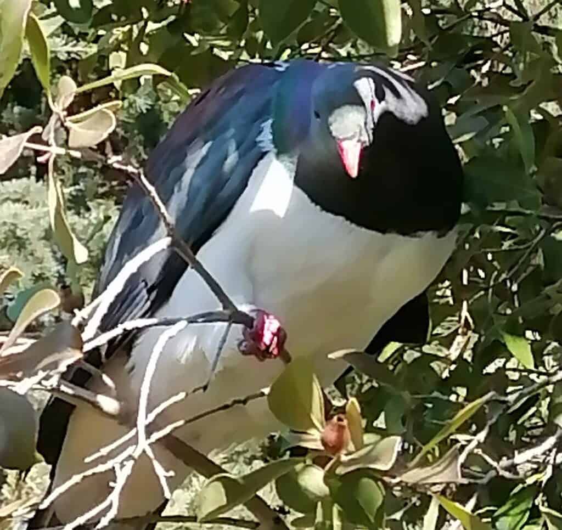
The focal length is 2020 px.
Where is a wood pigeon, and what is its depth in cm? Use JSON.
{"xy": [274, 245], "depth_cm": 115.1}
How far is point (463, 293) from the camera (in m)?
1.309
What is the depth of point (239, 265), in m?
1.162
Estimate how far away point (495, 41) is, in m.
1.290
